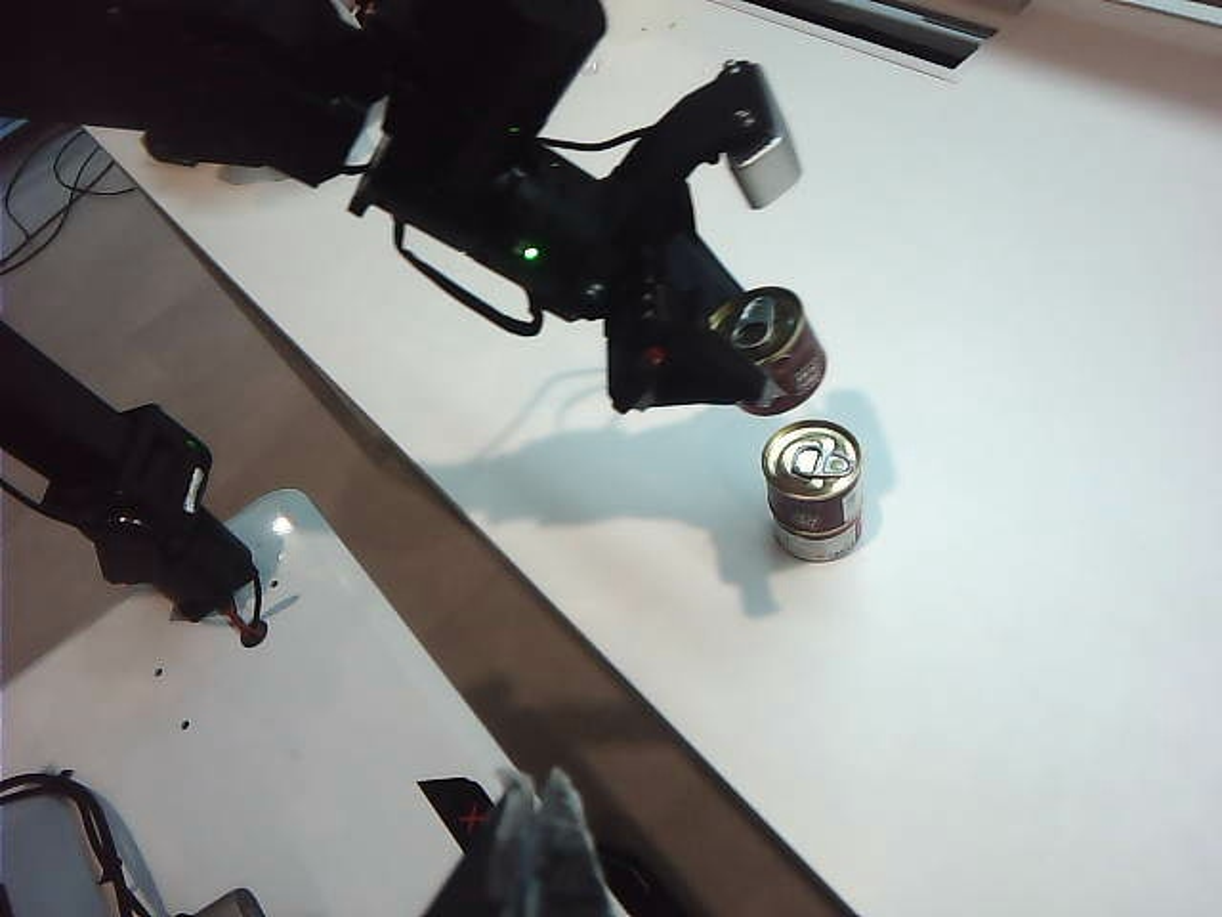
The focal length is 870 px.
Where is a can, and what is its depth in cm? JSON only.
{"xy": [766, 325], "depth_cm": 41.8}
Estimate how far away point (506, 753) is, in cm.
51.7
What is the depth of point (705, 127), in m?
0.336
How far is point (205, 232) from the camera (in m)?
0.893
